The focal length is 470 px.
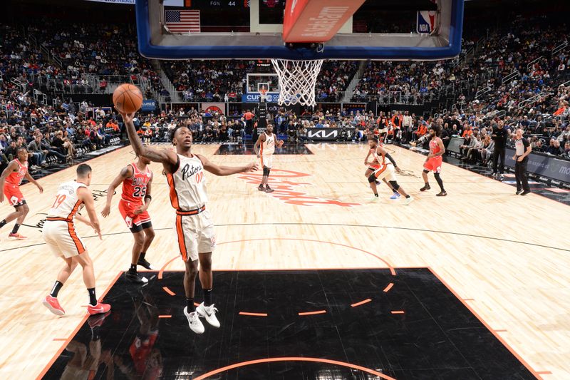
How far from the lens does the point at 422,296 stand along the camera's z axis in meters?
5.45

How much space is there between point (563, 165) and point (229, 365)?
446 inches

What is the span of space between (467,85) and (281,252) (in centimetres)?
2444

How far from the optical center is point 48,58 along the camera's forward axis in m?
30.3

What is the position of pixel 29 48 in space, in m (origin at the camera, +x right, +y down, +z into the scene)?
(-15.83, -8.74, 29.25)

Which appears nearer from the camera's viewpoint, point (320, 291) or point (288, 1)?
point (320, 291)

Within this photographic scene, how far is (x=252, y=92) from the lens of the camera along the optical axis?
28641 mm

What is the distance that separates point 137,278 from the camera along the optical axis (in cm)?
579

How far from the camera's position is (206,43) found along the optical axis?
24.3ft

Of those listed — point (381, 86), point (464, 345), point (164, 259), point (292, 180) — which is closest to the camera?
point (464, 345)

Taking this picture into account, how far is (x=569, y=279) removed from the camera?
599 centimetres

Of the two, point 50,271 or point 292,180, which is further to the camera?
point 292,180

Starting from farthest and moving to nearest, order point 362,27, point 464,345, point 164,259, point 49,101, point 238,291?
1. point 49,101
2. point 362,27
3. point 164,259
4. point 238,291
5. point 464,345

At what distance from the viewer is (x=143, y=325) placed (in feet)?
15.5

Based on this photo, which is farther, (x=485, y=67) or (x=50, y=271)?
(x=485, y=67)

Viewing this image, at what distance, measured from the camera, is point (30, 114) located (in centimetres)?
2025

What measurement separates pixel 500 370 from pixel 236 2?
7.02 metres

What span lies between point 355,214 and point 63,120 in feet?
53.6

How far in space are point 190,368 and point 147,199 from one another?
248 centimetres

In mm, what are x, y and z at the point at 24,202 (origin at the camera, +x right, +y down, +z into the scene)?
(-4275, 211, 7746)

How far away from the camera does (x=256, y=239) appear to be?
770cm

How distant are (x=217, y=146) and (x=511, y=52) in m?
19.0

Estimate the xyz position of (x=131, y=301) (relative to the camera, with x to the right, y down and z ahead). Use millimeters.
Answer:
(-1722, 1247, 5293)
